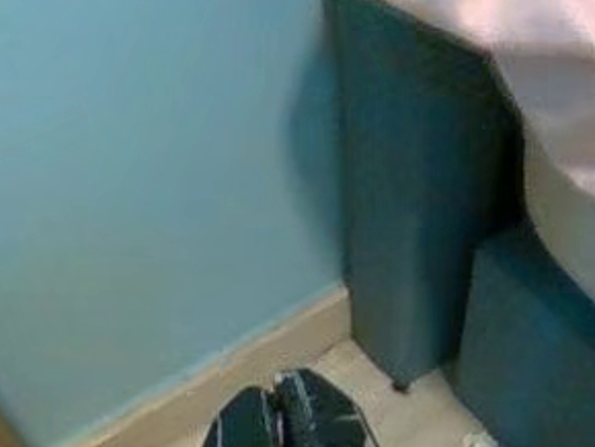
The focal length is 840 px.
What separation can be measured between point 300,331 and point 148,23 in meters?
0.37

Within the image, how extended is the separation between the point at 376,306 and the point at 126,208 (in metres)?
0.26

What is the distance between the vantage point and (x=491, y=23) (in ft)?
1.15

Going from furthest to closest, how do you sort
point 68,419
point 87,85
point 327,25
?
point 68,419, point 327,25, point 87,85

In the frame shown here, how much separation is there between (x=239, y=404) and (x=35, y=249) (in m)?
0.47

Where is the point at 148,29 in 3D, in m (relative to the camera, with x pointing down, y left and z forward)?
(-0.109, 0.085, 0.490)

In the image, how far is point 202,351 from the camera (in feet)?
2.36

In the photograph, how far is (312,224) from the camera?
2.305ft

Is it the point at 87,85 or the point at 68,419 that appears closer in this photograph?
the point at 87,85

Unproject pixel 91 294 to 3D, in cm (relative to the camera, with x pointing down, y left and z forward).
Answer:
(5.0, 14.7, 58.9)

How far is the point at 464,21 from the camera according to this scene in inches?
13.96

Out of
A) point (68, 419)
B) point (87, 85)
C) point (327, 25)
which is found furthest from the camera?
point (68, 419)

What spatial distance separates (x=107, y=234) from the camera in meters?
0.56

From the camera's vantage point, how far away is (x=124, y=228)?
0.57 metres

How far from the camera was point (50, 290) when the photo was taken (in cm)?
56.1

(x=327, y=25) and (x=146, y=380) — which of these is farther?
(x=146, y=380)

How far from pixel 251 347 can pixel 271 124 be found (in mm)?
239

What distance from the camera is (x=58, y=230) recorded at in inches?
21.07

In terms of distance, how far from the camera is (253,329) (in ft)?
2.44

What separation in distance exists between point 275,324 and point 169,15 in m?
0.34

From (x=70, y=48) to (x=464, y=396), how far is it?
465 mm

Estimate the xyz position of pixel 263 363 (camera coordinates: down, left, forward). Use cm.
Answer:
(13.0, 3.1, 76.9)
